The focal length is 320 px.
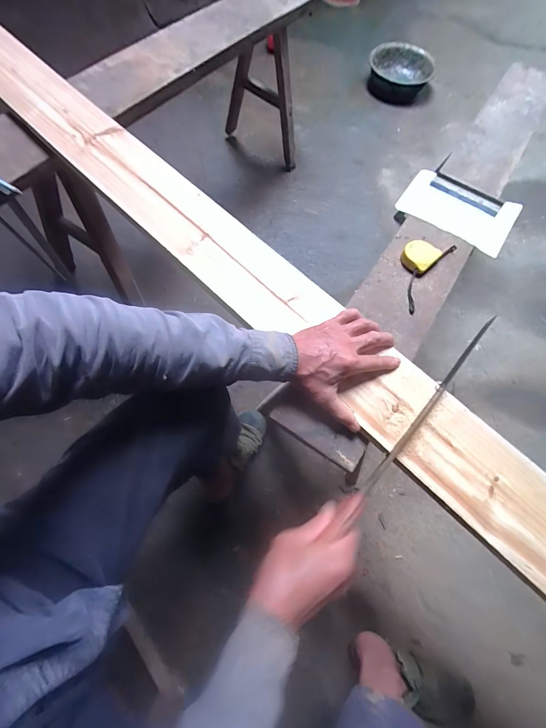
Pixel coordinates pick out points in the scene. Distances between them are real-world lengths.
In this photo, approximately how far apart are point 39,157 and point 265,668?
0.818 metres

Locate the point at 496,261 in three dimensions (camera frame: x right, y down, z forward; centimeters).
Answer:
(83.8, -38.6, 119.2)

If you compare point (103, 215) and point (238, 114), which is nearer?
point (103, 215)

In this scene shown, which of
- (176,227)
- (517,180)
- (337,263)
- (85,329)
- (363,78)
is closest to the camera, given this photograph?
(85,329)

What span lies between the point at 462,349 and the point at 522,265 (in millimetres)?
473

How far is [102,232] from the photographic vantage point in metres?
0.802

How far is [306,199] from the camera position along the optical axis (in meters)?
1.275

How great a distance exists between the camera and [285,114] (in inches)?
43.67

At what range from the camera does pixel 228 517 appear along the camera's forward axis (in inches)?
31.79

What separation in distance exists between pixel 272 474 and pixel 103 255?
751mm

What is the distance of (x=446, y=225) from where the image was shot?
61.7 centimetres

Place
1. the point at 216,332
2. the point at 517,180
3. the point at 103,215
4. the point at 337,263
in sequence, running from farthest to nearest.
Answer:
the point at 517,180, the point at 337,263, the point at 103,215, the point at 216,332

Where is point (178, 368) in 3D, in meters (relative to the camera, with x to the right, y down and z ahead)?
(-0.100, 0.004, 0.335)

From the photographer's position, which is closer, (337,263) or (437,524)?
(437,524)

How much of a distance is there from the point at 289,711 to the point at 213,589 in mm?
277

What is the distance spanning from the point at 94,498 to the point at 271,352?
0.272 meters

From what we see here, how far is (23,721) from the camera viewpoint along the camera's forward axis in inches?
10.54

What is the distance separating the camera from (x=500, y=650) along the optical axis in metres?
0.710

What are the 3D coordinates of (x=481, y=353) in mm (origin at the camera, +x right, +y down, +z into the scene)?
(672, -35, 1025)

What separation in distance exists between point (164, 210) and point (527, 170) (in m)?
1.676

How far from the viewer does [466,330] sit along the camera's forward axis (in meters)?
1.073

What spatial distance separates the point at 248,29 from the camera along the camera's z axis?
0.859 metres

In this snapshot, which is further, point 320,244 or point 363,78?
point 363,78
